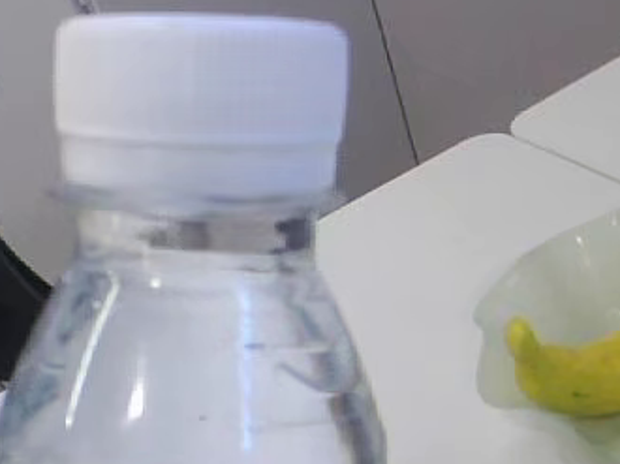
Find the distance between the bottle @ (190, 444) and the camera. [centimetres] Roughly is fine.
Approx. 10 cm.
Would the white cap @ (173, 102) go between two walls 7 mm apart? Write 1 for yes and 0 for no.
0
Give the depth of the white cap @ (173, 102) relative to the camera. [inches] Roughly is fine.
Approx. 4 in.
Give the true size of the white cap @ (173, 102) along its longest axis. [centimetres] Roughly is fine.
Approx. 3 cm.
